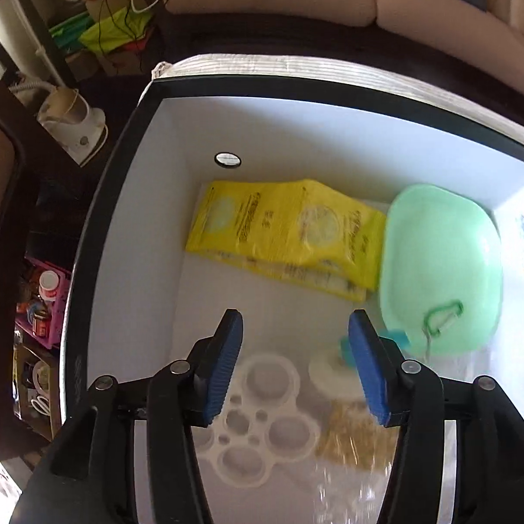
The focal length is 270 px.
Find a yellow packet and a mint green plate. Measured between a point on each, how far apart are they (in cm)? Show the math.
Yellow packet: at (288, 232), depth ≈ 20.6 cm
Mint green plate: at (444, 271), depth ≈ 22.4 cm
Difference across the image ≈ 15.1 cm
Depth difference = 22.4 - 20.6 = 1.8 cm
Distance = √(difference across the image² + depth difference²) = √(15.1² + 1.8²) = 15.2 cm
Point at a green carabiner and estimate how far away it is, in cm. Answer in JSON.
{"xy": [444, 313], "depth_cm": 21.3}
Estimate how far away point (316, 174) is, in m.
0.234
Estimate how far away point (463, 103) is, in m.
0.298
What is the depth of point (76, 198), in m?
0.673
